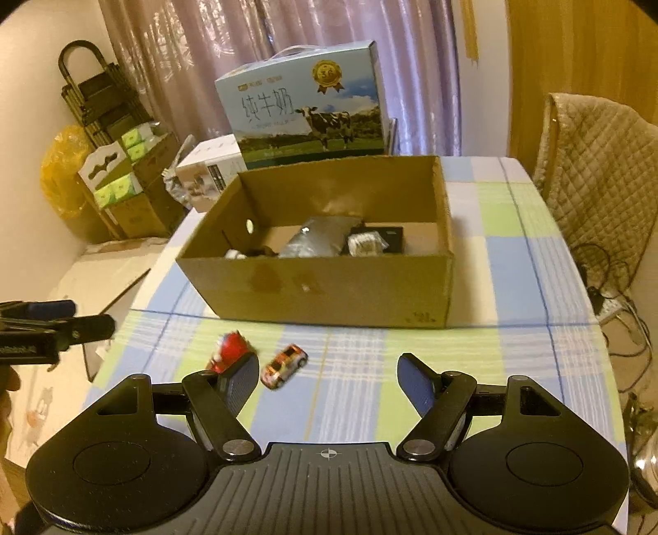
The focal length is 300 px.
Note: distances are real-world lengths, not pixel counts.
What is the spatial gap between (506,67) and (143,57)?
1.910 metres

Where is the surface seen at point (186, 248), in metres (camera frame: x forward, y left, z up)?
(0.383, 0.189, 0.049)

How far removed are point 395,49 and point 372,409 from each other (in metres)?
1.425

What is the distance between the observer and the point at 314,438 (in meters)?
0.313

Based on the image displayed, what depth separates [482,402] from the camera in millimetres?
81

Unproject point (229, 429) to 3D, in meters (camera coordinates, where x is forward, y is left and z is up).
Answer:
(0.064, 0.023, -0.034)

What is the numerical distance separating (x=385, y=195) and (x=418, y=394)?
0.417m

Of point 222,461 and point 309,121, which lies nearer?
point 222,461

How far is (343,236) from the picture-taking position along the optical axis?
17.96 inches

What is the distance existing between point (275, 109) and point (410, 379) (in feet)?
1.635

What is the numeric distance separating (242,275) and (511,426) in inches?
13.22

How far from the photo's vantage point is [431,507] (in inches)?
1.58

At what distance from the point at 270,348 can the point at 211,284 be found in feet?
0.385

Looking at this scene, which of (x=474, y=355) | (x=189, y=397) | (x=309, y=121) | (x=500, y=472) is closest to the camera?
(x=500, y=472)

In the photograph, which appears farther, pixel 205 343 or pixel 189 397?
pixel 205 343

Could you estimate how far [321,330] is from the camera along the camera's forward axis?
16.22 inches

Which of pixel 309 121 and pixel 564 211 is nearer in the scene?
pixel 309 121

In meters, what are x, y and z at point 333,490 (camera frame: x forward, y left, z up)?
(0.046, -0.001, -0.036)

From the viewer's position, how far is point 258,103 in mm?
457

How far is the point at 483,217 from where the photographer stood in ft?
1.589

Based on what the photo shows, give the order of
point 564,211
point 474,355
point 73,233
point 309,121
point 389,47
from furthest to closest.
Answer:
point 73,233
point 389,47
point 564,211
point 309,121
point 474,355

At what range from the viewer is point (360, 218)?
518 mm

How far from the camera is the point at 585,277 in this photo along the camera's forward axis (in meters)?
0.633
